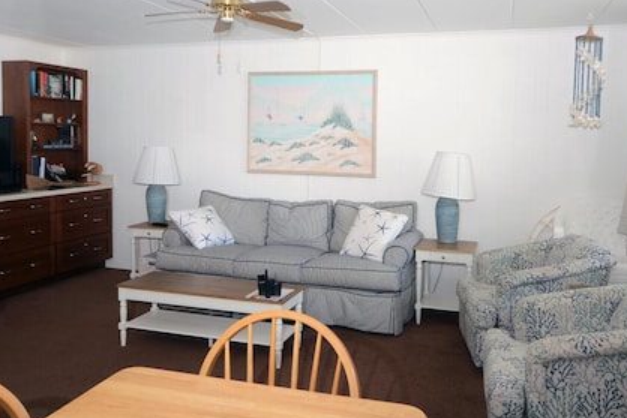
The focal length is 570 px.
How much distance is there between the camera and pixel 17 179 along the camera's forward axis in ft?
17.2

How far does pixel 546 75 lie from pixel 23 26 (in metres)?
4.43

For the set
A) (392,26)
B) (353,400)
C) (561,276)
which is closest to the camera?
(353,400)

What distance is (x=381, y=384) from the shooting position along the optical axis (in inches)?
132

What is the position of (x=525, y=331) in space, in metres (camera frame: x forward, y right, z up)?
(2.78, 1.04, -0.60)

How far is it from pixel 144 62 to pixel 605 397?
5119 millimetres

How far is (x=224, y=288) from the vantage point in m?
3.88

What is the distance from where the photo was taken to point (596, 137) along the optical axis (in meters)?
4.46

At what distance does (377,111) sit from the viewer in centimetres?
502

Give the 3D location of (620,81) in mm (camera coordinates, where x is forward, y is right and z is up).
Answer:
(4343, 2434, 1011)

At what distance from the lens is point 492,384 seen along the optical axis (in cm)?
237

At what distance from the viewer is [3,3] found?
13.1ft

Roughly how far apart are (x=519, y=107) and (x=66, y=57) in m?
4.64

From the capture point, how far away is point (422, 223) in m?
5.02

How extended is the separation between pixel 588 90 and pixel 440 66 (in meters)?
1.22

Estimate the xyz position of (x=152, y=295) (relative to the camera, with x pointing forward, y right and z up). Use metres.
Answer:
(3.84, -1.06, -0.57)

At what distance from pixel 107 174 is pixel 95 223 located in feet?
1.84

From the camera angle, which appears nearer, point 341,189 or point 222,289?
point 222,289

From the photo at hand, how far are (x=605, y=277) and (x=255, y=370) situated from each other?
2122 millimetres

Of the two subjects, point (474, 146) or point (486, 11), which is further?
point (474, 146)

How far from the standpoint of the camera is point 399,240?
14.7 ft

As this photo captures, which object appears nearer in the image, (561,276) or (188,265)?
(561,276)

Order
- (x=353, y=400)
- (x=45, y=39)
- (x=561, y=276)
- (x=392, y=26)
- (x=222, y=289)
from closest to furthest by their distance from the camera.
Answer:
(x=353, y=400) → (x=561, y=276) → (x=222, y=289) → (x=392, y=26) → (x=45, y=39)
